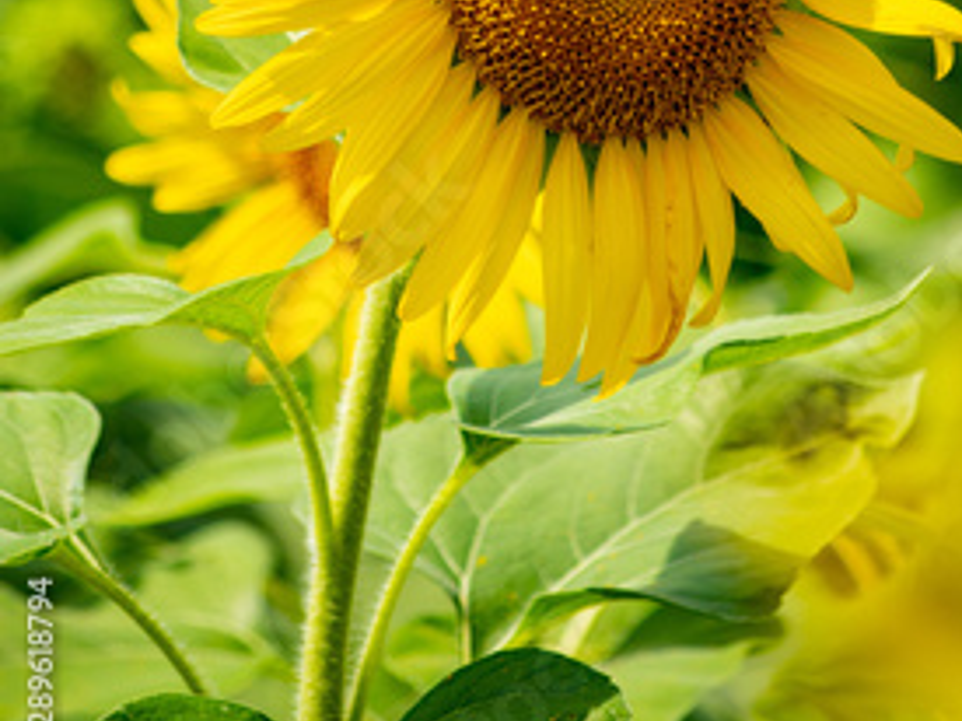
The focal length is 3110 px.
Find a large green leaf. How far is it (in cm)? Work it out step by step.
Location: (641, 526)
Edge pixels: (425, 561), (872, 484)
Size in the image = √((872 - 425)² + (561 - 484)²) = 454 px
Physical size ≈ 10.2 cm
Depth = focal length × physical size / size in the image = 3110 × 10.2 / 454 = 69.9 cm
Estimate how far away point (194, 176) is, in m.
0.793
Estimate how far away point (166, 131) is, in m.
0.795
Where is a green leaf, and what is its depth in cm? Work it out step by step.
Location: (648, 386)
Edge pixels: (460, 421), (925, 278)
Size in the image = √((925 - 460)² + (421 - 278)²) = 486 px
Physical size ≈ 9.9 cm
Depth = focal length × physical size / size in the image = 3110 × 9.9 / 486 = 63.4 cm
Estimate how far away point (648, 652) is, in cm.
76.5
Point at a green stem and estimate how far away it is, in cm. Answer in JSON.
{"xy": [348, 519], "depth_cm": 64.7}
